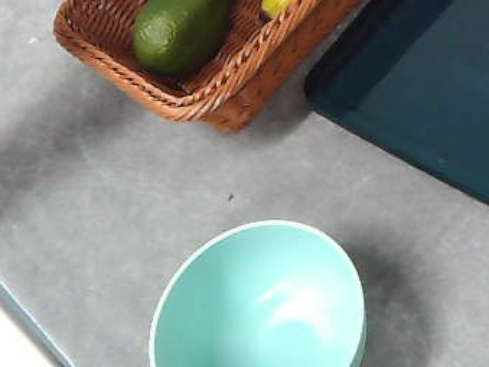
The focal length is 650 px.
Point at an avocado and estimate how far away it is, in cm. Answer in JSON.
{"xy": [182, 23], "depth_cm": 47.8}
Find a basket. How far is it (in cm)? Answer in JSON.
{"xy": [261, 52], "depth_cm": 41.0}
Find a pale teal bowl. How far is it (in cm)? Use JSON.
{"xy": [258, 324], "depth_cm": 39.8}
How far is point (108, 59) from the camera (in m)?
0.459
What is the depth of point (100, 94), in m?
0.539
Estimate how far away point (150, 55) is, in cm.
48.6
